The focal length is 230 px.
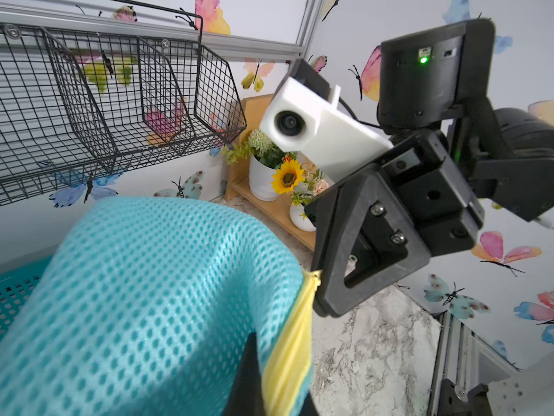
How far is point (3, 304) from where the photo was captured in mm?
332

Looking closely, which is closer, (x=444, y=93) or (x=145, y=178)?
(x=444, y=93)

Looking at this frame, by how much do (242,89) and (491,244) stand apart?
709 mm

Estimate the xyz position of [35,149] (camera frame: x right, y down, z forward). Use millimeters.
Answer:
(-355, -80, 326)

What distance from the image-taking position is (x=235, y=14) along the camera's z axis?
481 millimetres

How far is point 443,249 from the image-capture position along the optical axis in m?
0.138

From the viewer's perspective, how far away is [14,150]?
312 millimetres

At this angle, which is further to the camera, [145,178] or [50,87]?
[145,178]

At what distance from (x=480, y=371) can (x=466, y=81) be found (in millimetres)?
742

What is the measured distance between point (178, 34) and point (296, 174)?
1.005ft

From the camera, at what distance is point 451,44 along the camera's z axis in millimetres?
154

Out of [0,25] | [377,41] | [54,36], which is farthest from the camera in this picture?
[377,41]

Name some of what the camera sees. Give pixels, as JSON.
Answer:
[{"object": "bag", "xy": [146, 289]}]

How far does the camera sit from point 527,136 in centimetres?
17.6

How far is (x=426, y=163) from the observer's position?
0.441 ft

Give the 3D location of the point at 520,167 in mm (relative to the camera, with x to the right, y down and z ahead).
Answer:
(159, -25, 161)

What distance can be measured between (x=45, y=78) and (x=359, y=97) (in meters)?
0.639

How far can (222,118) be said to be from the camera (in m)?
0.573
